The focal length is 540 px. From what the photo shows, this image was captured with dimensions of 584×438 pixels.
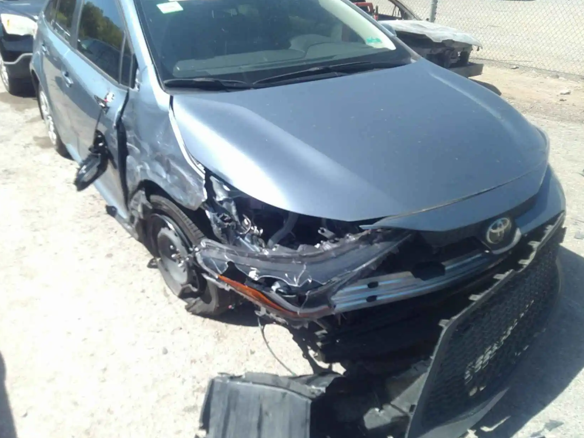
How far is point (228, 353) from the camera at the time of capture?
306 cm

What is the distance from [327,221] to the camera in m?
2.49

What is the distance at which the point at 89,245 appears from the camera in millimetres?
4044

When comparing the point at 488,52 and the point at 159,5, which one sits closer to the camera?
the point at 159,5

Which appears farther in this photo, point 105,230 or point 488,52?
point 488,52

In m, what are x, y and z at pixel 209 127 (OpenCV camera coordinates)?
(-0.40, -0.45, 2.63)

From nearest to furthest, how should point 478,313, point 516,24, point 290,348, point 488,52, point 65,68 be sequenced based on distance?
point 478,313 → point 290,348 → point 65,68 → point 488,52 → point 516,24

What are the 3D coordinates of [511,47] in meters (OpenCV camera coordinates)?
(4.14, -3.23, 10.30)

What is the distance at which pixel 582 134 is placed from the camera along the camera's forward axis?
594 cm

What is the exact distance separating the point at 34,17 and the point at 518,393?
259 inches

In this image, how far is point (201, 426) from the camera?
6.74 feet

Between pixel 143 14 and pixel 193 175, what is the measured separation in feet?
4.06

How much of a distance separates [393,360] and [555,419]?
3.06ft

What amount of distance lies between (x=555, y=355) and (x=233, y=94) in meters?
2.29

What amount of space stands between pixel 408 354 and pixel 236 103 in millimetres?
1511

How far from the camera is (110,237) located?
13.6ft

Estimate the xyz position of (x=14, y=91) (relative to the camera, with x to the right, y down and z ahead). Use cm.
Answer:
(-382, -175, 734)

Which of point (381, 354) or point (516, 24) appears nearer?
point (381, 354)

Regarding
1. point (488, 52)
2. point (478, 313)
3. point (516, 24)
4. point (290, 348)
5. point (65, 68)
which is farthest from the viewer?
point (516, 24)

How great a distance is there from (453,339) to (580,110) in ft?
18.6

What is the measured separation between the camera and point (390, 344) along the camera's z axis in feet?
7.72

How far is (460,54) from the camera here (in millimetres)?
6847

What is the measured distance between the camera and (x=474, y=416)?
90.7 inches
